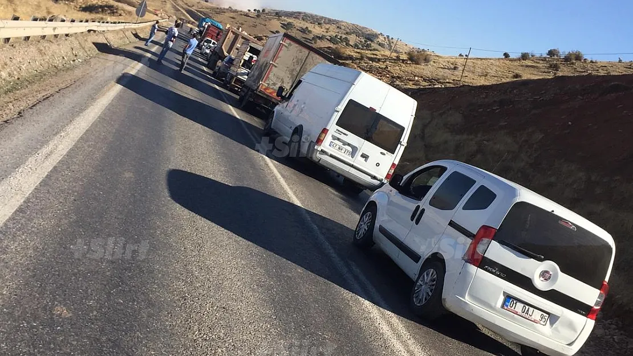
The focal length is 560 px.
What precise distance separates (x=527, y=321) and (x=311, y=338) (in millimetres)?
2345

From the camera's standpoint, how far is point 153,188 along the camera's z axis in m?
7.56

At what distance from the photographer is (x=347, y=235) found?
8.98 metres

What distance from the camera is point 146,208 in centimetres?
671

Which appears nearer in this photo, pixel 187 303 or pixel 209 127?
pixel 187 303

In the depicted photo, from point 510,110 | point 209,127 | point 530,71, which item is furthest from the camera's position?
point 530,71

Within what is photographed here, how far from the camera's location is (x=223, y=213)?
7.64 meters

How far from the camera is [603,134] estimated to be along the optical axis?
66.8 feet

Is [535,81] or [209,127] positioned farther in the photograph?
[535,81]

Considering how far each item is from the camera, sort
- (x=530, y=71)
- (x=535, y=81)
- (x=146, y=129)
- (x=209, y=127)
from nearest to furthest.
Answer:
(x=146, y=129), (x=209, y=127), (x=535, y=81), (x=530, y=71)

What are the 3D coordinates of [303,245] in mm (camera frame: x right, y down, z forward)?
(-178, 892, 7426)

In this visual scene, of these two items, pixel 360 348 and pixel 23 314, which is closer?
pixel 23 314

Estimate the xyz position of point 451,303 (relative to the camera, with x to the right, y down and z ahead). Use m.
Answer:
(1.40, 1.31, 5.80)

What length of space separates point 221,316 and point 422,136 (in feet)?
69.1

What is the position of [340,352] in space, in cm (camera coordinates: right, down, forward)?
(20, 147, 469)

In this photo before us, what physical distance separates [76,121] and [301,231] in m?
4.57

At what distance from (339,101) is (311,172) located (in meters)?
2.26

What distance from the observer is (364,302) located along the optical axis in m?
6.09

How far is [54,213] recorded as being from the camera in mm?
5590

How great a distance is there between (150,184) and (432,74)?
150 feet

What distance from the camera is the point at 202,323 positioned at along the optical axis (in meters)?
4.47

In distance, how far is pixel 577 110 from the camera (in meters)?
24.2

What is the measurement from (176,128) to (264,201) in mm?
4336
